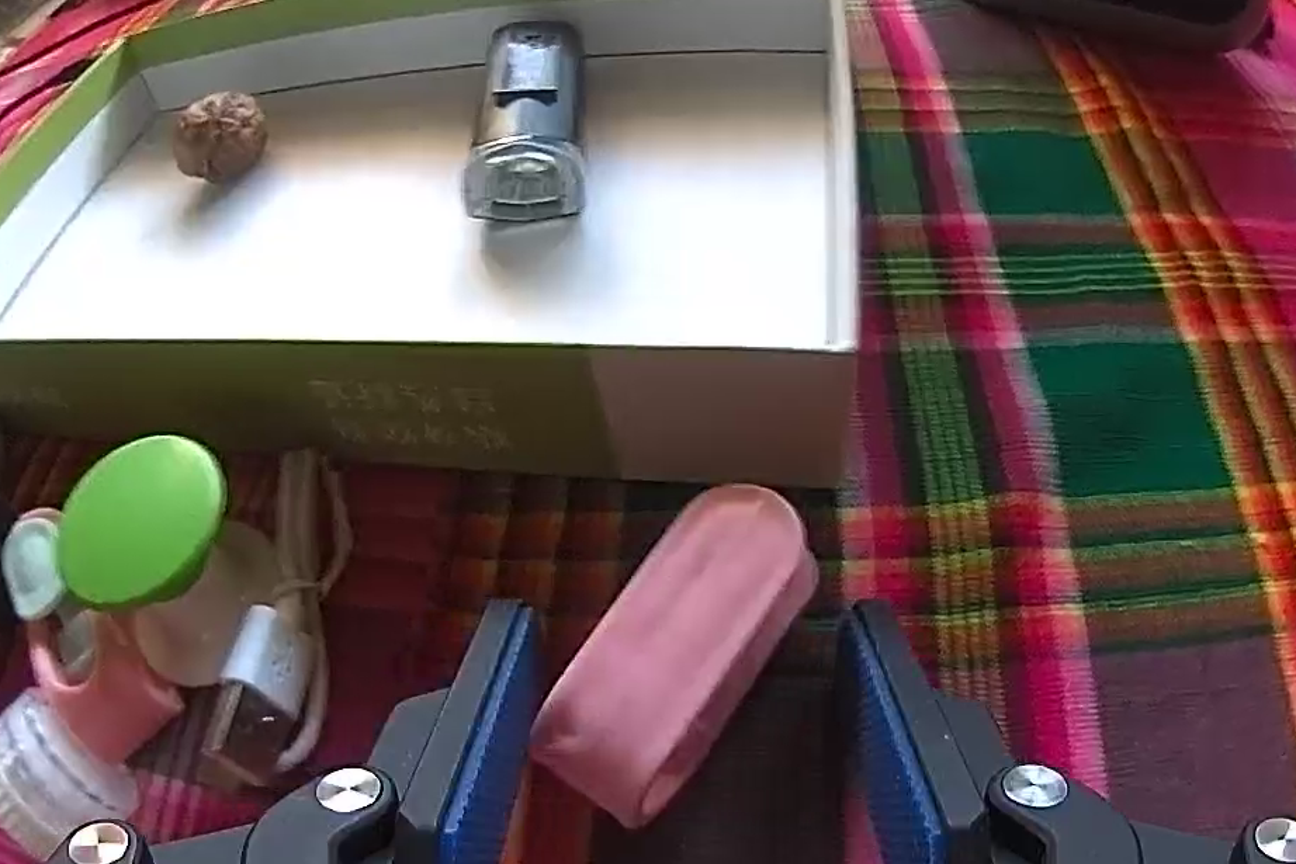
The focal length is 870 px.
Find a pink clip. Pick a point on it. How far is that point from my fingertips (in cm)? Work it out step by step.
Where the fingertips would meet: pixel (688, 643), depth ≈ 12.9 cm
Pink clip: pixel (668, 665), depth ≈ 10.7 cm
Forward = object depth - fingertip depth = 10.7 - 12.9 = -2.2 cm
Right of the fingertips ≈ -0.3 cm
Down from the fingertips ≈ -0.3 cm
Straight-line distance = sqrt(forward^2 + right^2 + down^2) = sqrt((-2.2)^2 + (-0.3)^2 + (-0.3)^2) = 2.2 cm
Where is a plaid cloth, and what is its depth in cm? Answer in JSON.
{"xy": [1277, 461], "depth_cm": 13.6}
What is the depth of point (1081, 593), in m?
0.13
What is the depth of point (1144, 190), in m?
0.18
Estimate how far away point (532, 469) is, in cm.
14.6
